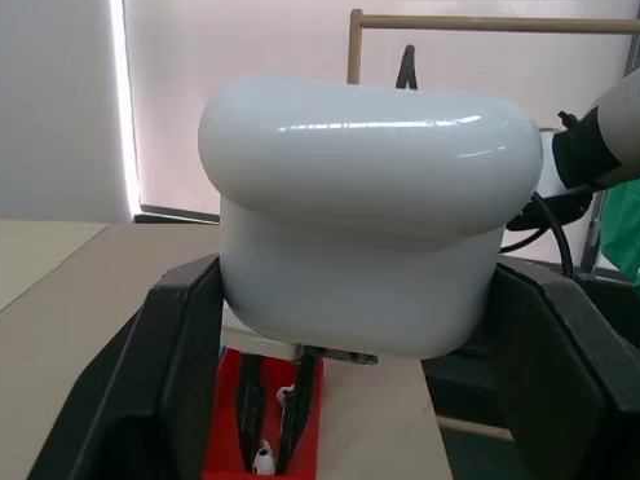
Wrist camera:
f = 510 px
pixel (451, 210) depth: 7.6 centimetres
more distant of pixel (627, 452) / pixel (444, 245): pixel (444, 245)
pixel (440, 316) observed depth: 9.2 centimetres
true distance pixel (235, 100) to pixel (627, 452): 7.2 centimetres
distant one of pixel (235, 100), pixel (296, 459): pixel (296, 459)
